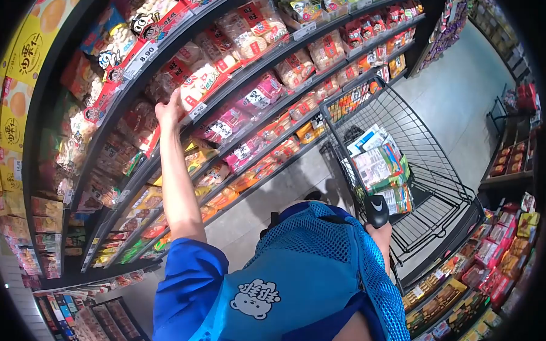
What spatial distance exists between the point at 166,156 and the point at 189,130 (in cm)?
19.4

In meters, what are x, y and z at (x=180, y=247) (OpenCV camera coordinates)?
(-0.152, 0.129, 0.263)

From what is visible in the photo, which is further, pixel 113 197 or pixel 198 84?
pixel 113 197

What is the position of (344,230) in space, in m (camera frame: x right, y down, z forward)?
(0.137, 0.116, 0.325)

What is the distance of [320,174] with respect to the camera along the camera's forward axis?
1401 mm

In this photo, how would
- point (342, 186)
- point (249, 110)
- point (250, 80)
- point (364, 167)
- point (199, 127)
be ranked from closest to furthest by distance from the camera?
point (250, 80) → point (199, 127) → point (249, 110) → point (364, 167) → point (342, 186)

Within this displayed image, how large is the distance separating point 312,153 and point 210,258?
1.27 metres

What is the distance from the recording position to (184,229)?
32.5cm

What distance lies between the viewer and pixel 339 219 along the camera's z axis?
419mm

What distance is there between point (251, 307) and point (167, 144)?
36.6 centimetres

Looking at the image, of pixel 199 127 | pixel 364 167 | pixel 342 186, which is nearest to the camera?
pixel 199 127

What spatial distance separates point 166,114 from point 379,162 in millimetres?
828

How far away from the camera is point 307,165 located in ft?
4.66

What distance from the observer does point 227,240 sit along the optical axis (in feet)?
5.26

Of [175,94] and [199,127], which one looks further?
[199,127]

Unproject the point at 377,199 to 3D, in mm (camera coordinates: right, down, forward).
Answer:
(295, 81, 460)

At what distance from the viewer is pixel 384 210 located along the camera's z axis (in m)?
0.44

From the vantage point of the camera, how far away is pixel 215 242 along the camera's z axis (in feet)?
5.12

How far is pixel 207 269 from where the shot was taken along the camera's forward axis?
0.23 meters

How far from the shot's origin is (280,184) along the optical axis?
4.751 ft

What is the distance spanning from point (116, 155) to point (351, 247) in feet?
2.44

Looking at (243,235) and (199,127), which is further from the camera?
(243,235)

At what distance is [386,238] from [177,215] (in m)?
0.51
